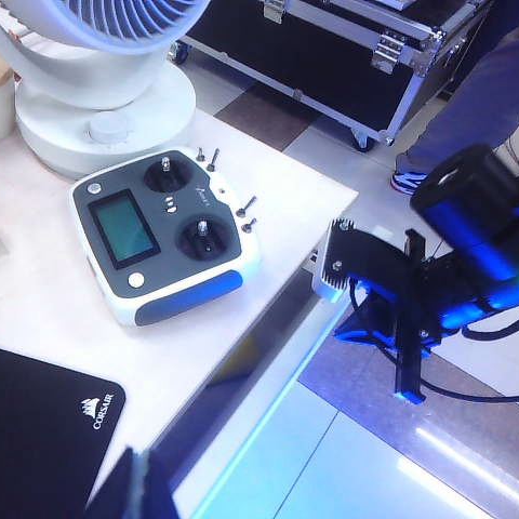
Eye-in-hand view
Seen from the camera, the white-and-navy controller lies at a depth of 44 centimetres.
